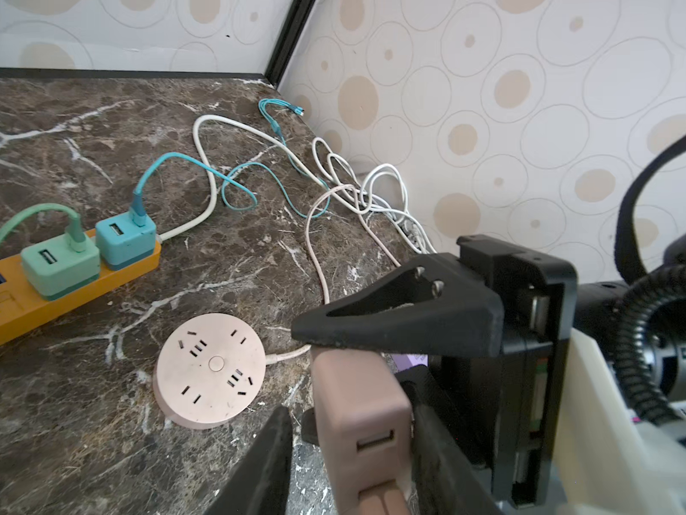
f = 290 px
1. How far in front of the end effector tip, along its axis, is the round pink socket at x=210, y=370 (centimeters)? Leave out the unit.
14.5
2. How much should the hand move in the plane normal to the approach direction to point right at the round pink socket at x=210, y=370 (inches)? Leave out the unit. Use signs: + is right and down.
[-5.3, 5.1]
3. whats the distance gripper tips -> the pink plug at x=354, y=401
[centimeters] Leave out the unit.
1.2
